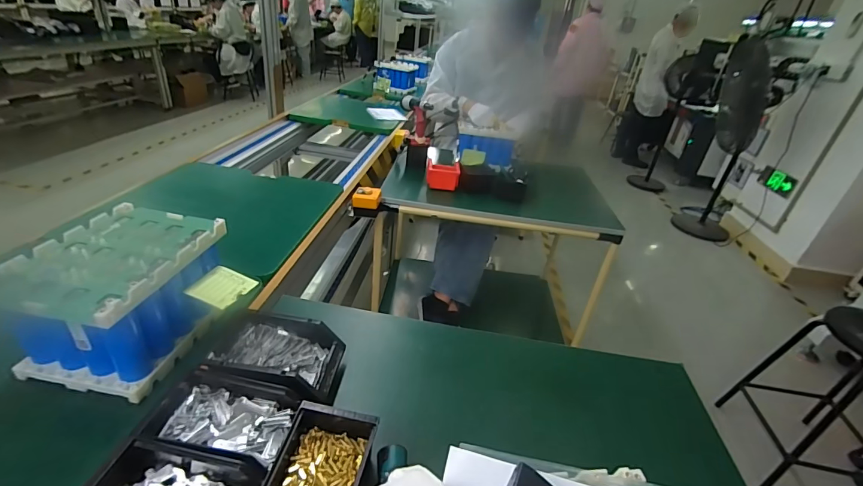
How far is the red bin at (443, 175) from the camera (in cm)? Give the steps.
Endpoints: (426, 175), (460, 175)
True size ≈ 11.9 cm
Size in the image = 460 - 426 = 34 px
Focal length ≈ 400 px
Distance from the camera = focal length * true size / size in the image = 400 * 11.9 / 34 = 140.0 cm
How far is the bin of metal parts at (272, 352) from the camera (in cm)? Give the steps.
Endpoints: (216, 338), (342, 376)
True size ≈ 20.8 cm
Size in the image = sqrt((342 - 216)^2 + (376 - 338)^2) = 132 px
Distance from the camera = focal length * true size / size in the image = 400 * 20.8 / 132 = 63.0 cm
